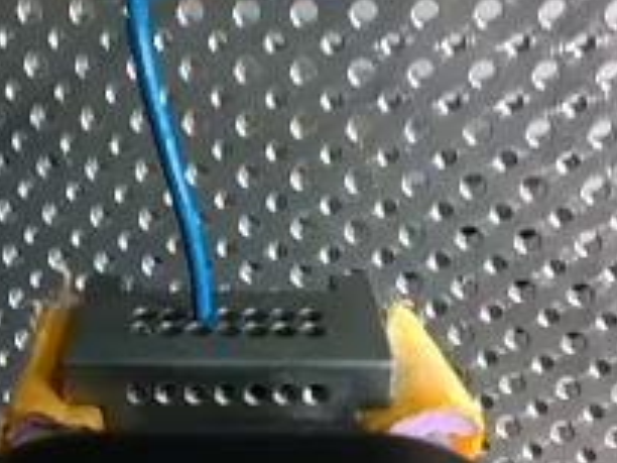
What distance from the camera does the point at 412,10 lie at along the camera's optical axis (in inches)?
12.12

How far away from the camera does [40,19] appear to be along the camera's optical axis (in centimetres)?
32.2

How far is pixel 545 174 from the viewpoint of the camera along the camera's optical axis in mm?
326

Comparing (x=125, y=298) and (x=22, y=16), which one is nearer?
(x=125, y=298)

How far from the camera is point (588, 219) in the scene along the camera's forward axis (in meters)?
0.331

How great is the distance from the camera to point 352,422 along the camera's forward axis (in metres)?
0.117

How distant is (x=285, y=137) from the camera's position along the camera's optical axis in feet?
1.084

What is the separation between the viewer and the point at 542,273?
0.342 m

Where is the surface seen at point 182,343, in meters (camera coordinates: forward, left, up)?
(0.117, 0.016, -0.014)

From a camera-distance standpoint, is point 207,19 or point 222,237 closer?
point 207,19

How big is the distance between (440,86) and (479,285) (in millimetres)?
78

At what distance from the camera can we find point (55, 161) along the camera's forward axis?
348 millimetres

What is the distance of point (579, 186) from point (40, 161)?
0.198m

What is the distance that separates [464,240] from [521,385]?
0.215 feet

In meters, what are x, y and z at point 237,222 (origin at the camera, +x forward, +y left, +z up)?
(0.347, 0.027, 0.003)

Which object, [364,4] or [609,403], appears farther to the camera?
[609,403]

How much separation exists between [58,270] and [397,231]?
0.138 meters

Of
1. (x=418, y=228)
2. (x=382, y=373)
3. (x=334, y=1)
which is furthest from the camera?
(x=418, y=228)

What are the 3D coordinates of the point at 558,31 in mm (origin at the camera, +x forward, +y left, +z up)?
(305, -80, 65)

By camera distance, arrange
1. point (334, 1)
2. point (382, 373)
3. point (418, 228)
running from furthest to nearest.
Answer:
1. point (418, 228)
2. point (334, 1)
3. point (382, 373)

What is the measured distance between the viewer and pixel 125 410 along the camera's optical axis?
0.378ft

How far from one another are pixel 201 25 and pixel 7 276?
0.137 metres
